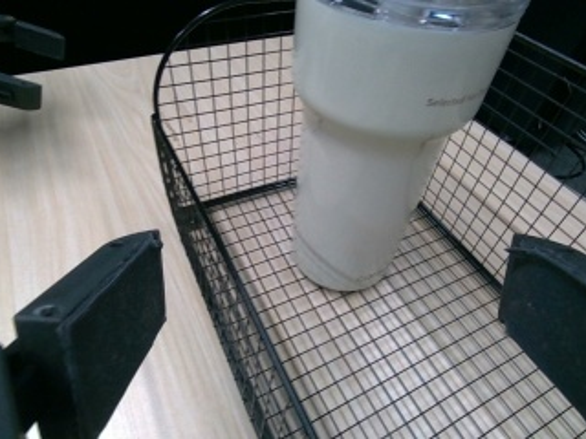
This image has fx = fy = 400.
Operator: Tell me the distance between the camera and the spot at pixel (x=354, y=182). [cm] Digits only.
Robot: 21.2
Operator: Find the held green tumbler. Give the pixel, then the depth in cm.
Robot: Not in the image
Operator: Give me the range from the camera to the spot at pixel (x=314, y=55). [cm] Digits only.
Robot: 17.4
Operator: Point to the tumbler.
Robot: (x=372, y=154)
